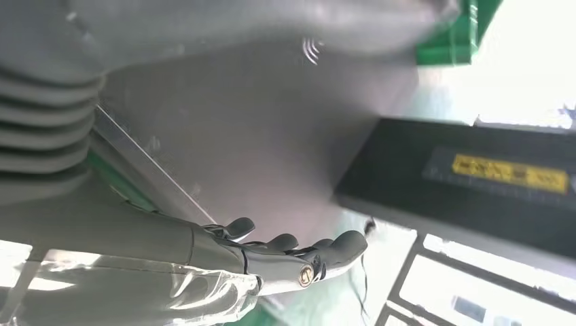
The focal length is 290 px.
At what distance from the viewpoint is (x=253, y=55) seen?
24.2cm

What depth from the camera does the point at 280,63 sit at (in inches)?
10.49

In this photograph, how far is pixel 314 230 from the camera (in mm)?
343

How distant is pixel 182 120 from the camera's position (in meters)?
0.207

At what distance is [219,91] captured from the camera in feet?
0.737
